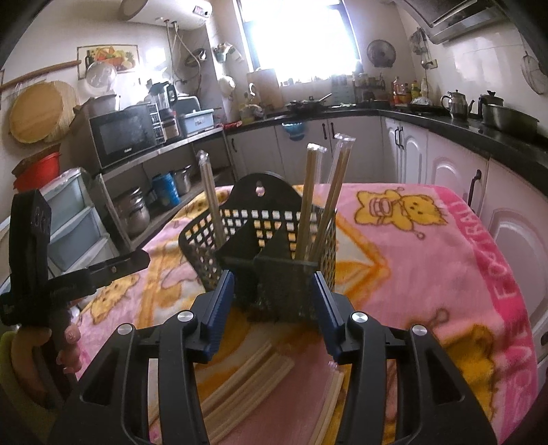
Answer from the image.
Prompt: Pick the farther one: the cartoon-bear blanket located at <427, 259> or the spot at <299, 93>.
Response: The spot at <299, 93>

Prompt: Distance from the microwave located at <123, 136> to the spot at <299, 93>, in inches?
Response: About 66.0 in

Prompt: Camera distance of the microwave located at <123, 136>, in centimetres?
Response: About 78.6 cm

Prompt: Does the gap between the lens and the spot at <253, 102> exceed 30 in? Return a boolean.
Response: True

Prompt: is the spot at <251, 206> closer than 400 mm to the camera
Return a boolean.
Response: True

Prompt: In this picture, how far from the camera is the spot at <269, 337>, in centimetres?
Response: About 22.6 cm

